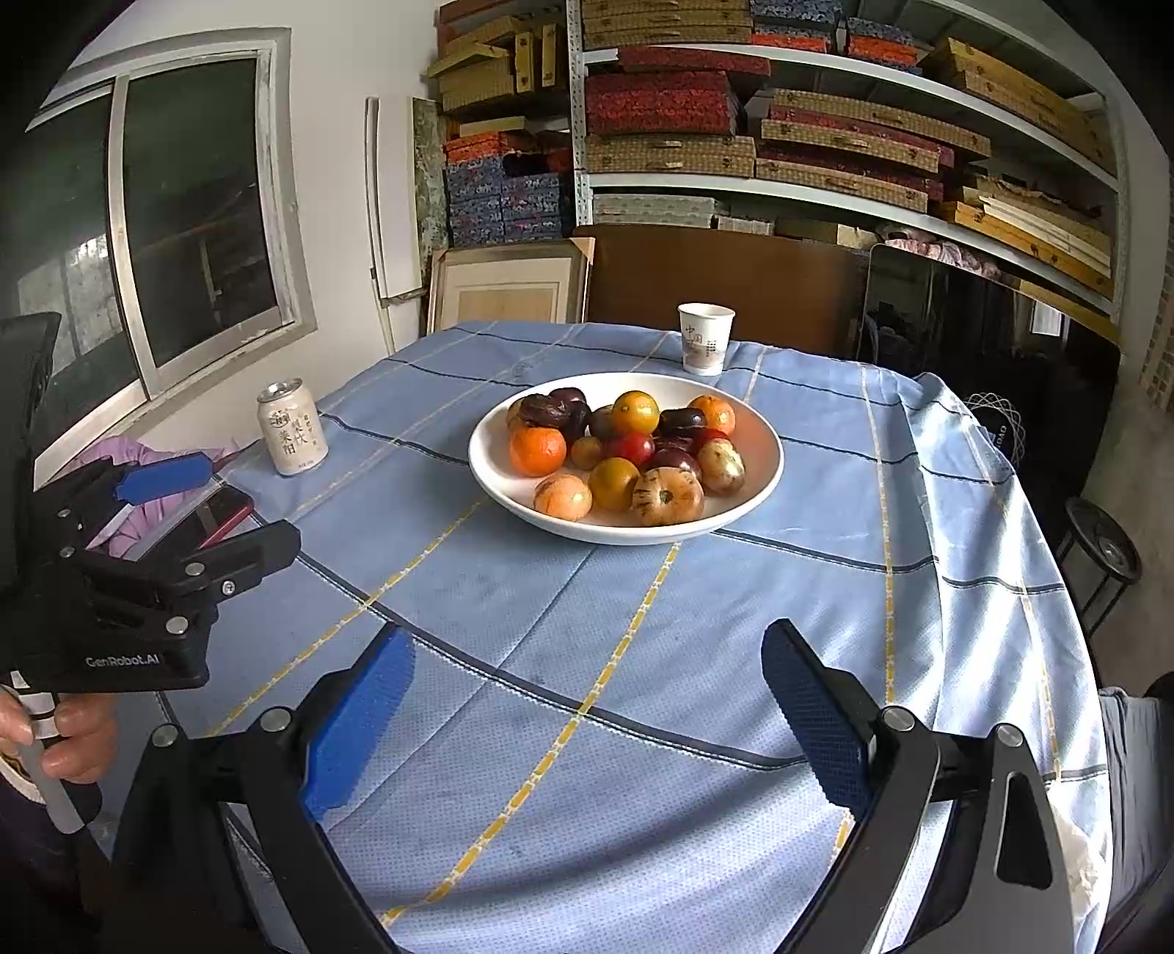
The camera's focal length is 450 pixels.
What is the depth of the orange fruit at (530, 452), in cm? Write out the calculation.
Physical span ≈ 4.5 cm
Endpoints: (509, 452), (566, 452)
Span in pixels = 566 − 509 = 57 px
Distance from the camera = focal length × physical span ÷ span in pixels = 450 × 4.5 ÷ 57 = 35.5 cm
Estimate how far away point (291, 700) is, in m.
0.206
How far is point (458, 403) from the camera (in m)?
0.520
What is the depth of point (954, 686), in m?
0.191
